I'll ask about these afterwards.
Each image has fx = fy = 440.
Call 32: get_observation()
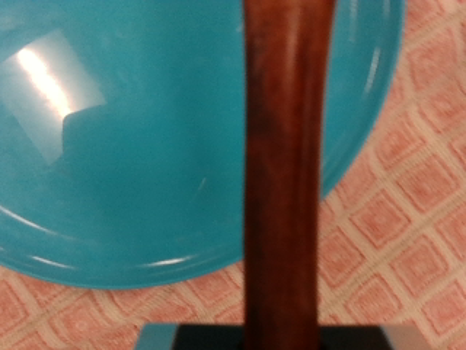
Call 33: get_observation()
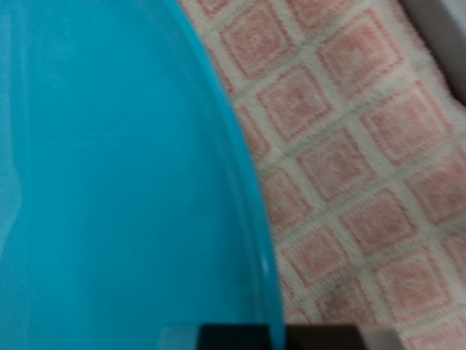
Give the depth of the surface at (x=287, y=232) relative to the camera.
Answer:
Around 0.142 m.
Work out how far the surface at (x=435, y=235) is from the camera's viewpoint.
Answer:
0.128 m from the camera.
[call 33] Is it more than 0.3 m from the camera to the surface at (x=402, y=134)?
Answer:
No.
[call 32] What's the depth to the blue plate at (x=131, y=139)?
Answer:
The depth is 0.151 m.
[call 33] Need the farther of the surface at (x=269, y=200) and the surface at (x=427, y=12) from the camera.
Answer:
The surface at (x=269, y=200) is further.
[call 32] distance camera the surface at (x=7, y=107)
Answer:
I'd say 0.146 m.
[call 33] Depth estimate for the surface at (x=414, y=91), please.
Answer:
Depth: 0.120 m.
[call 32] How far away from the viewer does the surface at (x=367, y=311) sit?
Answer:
I'd say 0.164 m.
